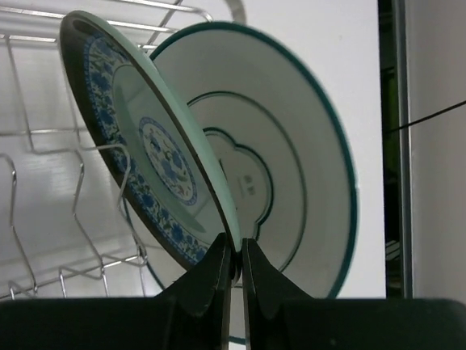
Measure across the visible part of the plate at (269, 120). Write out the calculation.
Real span ≈ 15.2 cm
Edge pixels: (212, 23), (343, 280)
Span in the image = √((343 - 212)² + (280 - 23)²) = 288 px
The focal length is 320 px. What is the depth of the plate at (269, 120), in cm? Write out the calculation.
Distance from the camera = focal length · real span / span in the image = 320 · 15.2 / 288 = 16.9 cm
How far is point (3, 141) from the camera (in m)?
0.232
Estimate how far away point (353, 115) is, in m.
0.470
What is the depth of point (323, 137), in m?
0.148
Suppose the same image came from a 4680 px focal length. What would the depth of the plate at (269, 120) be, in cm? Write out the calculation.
Distance from the camera = focal length · real span / span in the image = 4680 · 15.2 / 288 = 247.0 cm
